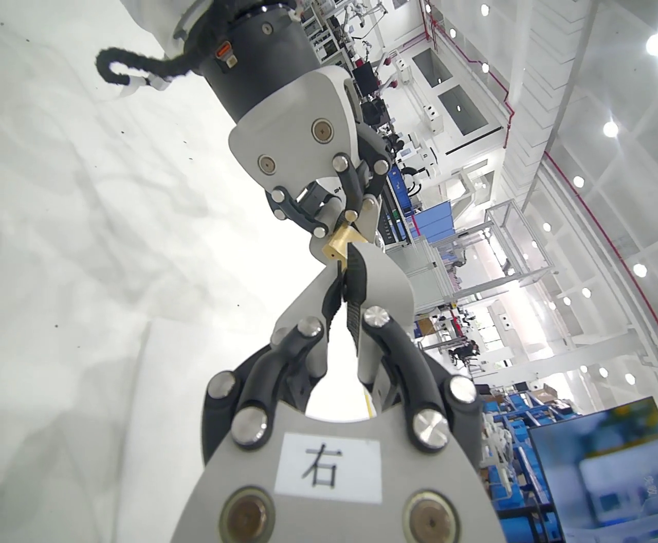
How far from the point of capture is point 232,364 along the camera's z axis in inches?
9.19

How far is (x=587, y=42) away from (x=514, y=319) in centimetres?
489.0

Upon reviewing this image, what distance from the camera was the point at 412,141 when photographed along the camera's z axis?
3977 mm

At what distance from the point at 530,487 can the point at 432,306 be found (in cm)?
199.7

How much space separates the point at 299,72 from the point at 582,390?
7159mm

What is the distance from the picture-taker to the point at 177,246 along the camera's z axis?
0.232m

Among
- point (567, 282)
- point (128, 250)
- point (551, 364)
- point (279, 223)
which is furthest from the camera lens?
point (567, 282)

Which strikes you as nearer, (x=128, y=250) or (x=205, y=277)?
(x=128, y=250)

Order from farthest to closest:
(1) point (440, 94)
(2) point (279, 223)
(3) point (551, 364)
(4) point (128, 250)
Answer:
(1) point (440, 94), (3) point (551, 364), (2) point (279, 223), (4) point (128, 250)

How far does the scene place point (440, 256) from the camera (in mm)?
2964

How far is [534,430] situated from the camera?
56.33 inches

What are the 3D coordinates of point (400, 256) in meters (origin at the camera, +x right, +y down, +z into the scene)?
(0.772, -0.020, 2.970)

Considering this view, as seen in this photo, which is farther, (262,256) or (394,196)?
(394,196)

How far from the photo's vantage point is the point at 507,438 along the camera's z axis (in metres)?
2.125

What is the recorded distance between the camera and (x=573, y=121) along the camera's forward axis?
3660 mm

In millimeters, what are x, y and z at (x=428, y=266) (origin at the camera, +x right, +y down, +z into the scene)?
(1029, 91, 2771)

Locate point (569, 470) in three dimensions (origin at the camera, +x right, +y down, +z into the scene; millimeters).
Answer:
(1358, 1249, 1292)

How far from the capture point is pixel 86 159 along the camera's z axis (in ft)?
0.610

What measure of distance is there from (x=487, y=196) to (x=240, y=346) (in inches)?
299.08

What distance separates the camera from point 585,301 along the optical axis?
15.892ft

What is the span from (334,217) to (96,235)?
0.184 m

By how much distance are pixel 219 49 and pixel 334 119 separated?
6.5 centimetres
